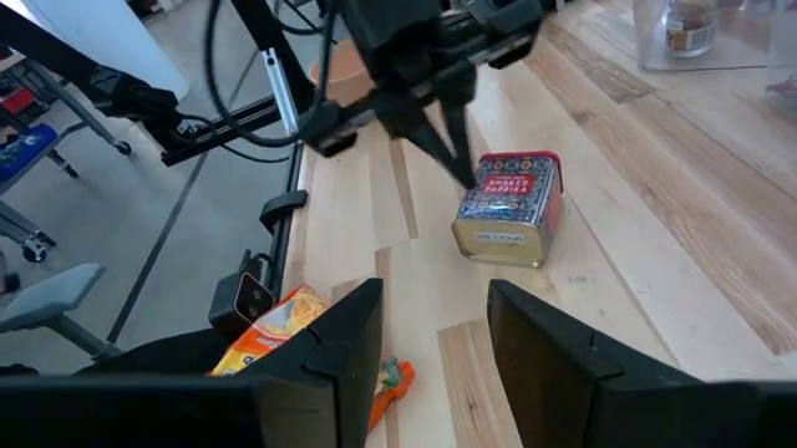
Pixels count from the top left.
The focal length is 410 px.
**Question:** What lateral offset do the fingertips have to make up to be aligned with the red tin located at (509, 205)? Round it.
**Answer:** Right by 3 inches

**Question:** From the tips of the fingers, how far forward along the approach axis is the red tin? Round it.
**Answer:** Approximately 7 inches

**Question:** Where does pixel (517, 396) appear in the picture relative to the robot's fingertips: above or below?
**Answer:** Below

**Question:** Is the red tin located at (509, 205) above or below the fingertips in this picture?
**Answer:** Above

